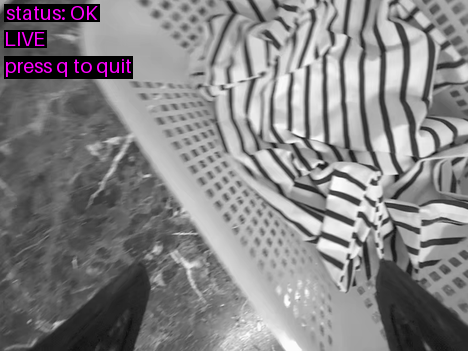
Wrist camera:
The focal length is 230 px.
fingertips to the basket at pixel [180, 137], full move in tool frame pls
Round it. left: 6 centimeters, up: 1 centimeter, forward: 10 centimeters
